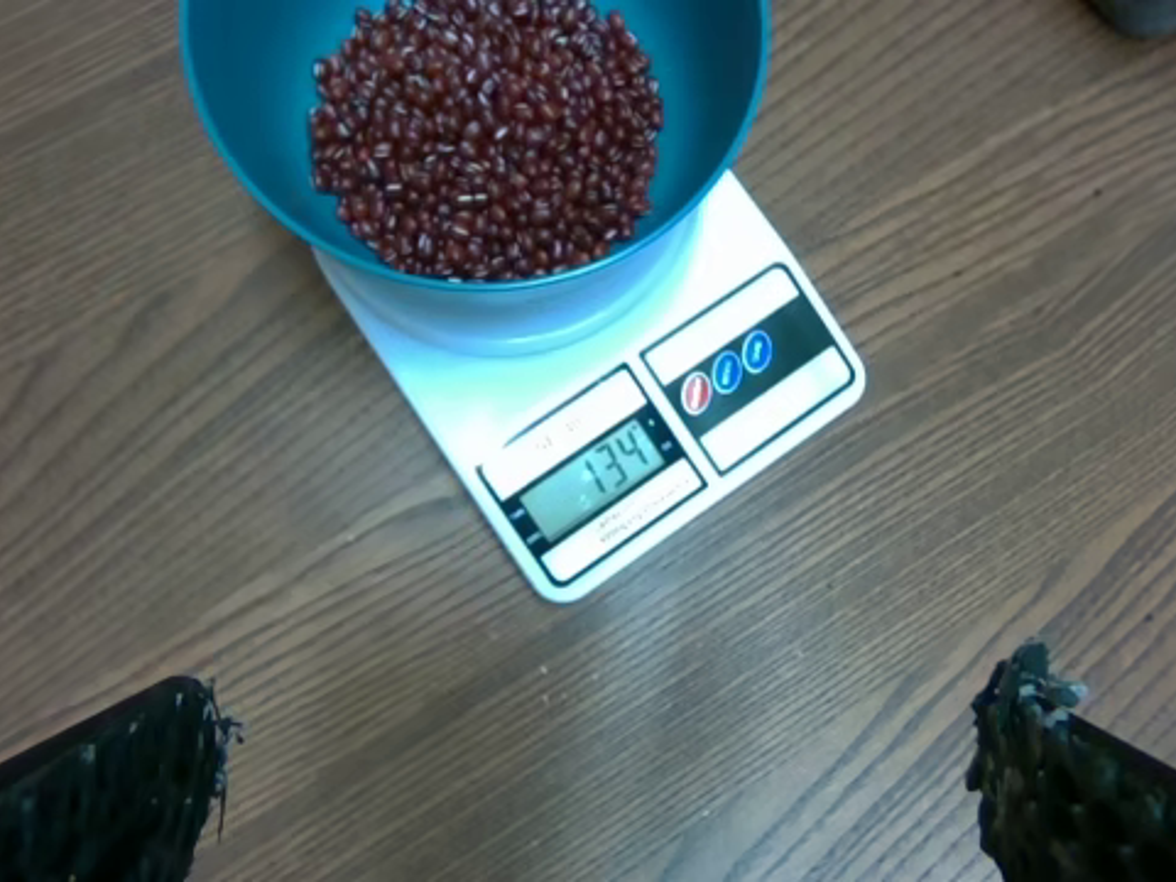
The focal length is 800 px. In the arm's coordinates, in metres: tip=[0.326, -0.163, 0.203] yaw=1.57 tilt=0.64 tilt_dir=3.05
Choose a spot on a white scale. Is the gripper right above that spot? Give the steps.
White scale: pixel (613, 403)
Going straight down, the gripper lands at: (566, 633)
Offset right in the picture ≈ 0.015 m
Offset up in the picture ≈ 0.084 m
Picture right, in the arm's axes = (cos(yaw), sin(yaw)) = (cos(1.57), sin(1.57)) = (0.001, 1.000)
Picture up, in the arm's axes = (-sin(yaw), cos(yaw)) = (-1.000, 0.001)
Move = offset right × picture right + offset up × picture up = 0.015 × (0.001, 1.000) + 0.084 × (-1.000, 0.001) = (-0.084, 0.015) m
Goal = tip + move = (0.326, -0.163) + (-0.084, 0.015) = (0.242, -0.148) m
Distance to move = √((-0.084)² + 0.015²) = 0.085 m
Lined up (within 0.02 m)? 0.085 ≥ 0.02, so no
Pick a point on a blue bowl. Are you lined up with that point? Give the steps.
Blue bowl: pixel (253, 40)
Going straight down, the gripper lands at: (566, 633)
Offset right in the picture ≈ -0.102 m
Offset up in the picture ≈ 0.182 m
Picture right, in the arm's axes = (cos(yaw), sin(yaw)) = (cos(1.57), sin(1.57)) = (0.001, 1.000)
Picture up, in the arm's axes = (-sin(yaw), cos(yaw)) = (-1.000, 0.001)
Move = offset right × picture right + offset up × picture up = -0.102 × (0.001, 1.000) + 0.182 × (-1.000, 0.001) = (-0.182, -0.102) m
Goal = tip + move = (0.326, -0.163) + (-0.182, -0.102) = (0.144, -0.265) m
Distance to move = √((-0.182)² + (-0.102)²) = 0.209 m
Lined up (within 0.02 m)? 0.209 ≥ 0.02, so no
